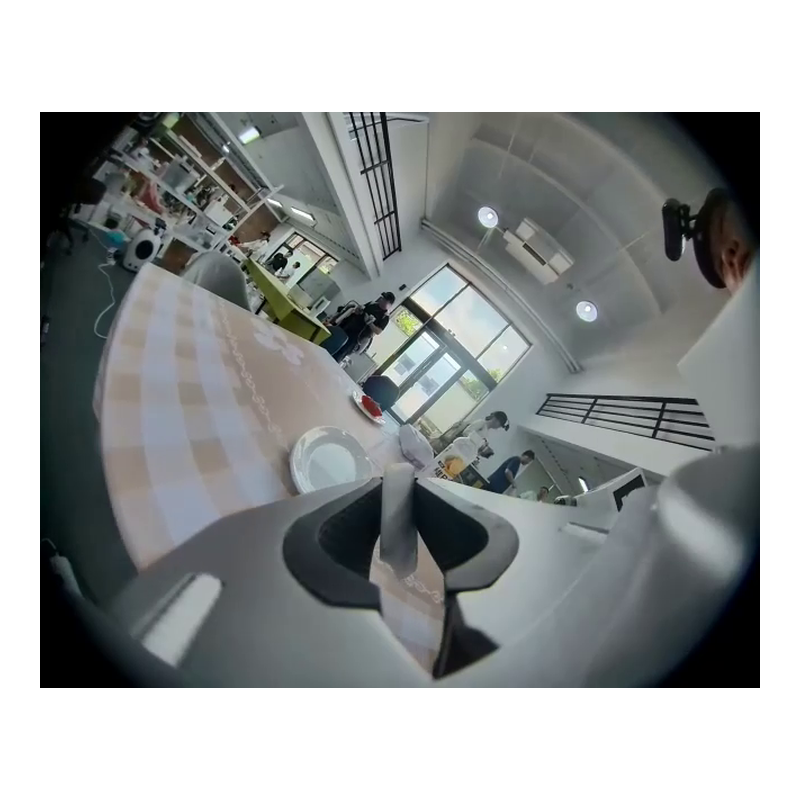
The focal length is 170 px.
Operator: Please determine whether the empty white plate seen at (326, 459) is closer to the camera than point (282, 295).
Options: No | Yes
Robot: Yes
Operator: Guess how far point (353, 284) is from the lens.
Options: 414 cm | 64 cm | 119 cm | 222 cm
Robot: 414 cm
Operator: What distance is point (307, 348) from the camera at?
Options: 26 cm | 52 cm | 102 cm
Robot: 52 cm
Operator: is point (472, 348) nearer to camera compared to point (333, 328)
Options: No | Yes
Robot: No
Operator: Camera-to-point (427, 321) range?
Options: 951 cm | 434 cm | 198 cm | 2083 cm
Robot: 434 cm
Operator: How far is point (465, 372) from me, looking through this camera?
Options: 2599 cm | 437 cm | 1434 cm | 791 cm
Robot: 437 cm
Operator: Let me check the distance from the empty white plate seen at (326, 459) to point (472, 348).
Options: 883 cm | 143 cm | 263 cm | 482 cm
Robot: 482 cm
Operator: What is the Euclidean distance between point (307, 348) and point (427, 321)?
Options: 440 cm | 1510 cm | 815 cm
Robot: 440 cm
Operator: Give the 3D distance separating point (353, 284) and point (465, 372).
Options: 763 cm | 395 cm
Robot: 395 cm
